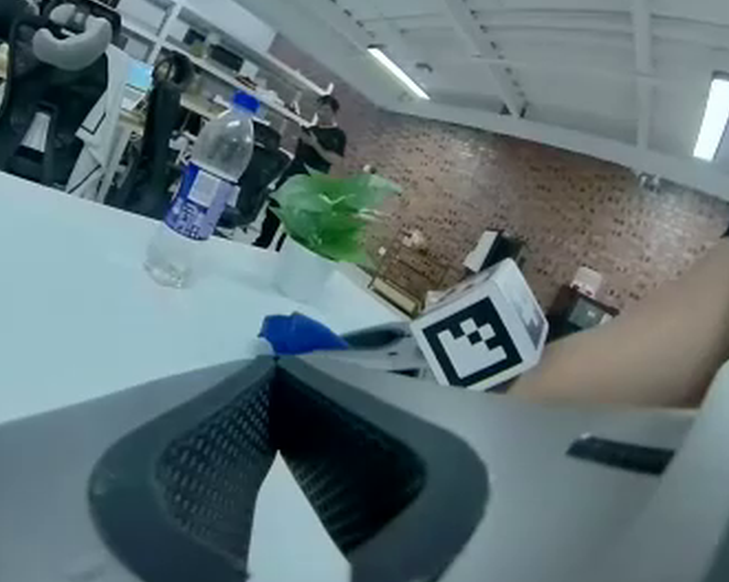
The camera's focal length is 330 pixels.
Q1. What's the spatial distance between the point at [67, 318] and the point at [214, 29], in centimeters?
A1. Roughly 369.2 centimeters in a straight line.

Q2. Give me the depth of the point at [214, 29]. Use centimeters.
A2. I'd estimate 242.8 centimeters.

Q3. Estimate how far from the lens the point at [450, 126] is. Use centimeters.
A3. It's 422.1 centimeters away.

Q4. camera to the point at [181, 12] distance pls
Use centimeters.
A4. Approximately 212.5 centimeters.

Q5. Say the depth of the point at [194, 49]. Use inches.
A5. It's roughly 93.7 inches from the lens.

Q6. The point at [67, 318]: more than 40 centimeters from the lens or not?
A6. no

